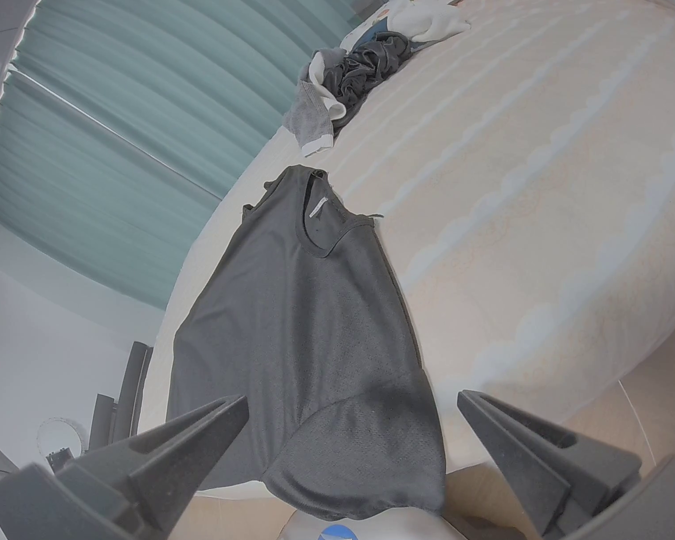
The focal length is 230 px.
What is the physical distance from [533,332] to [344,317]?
0.125 meters

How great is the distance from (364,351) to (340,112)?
1.379 ft

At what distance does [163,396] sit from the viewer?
1.668 ft

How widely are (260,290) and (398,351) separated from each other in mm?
229

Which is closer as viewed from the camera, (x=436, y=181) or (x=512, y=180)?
(x=512, y=180)

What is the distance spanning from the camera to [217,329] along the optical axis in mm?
355

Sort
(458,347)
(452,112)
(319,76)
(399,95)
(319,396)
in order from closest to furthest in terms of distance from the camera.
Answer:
(458,347) < (319,396) < (452,112) < (399,95) < (319,76)

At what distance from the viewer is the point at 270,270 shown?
31.1 centimetres

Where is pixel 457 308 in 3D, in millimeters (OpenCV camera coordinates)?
(68, 21, 120)

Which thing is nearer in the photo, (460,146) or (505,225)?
(505,225)

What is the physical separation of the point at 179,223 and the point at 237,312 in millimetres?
1899

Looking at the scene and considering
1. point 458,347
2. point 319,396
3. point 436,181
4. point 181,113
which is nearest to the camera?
point 458,347

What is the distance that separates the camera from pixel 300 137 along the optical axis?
1.472ft

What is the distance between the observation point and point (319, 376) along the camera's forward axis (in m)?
0.164

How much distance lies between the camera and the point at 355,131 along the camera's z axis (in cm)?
35.0

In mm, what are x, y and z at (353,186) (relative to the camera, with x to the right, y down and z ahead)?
(18, -100, 266)

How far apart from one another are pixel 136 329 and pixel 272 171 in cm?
253.8

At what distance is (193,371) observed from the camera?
0.352 meters

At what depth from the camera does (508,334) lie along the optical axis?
0.310ft

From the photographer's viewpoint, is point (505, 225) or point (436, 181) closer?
point (505, 225)

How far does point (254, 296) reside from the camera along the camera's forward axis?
0.311 metres

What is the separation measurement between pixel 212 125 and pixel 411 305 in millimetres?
1794

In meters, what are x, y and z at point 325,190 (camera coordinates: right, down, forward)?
(-0.016, -0.106, 0.299)
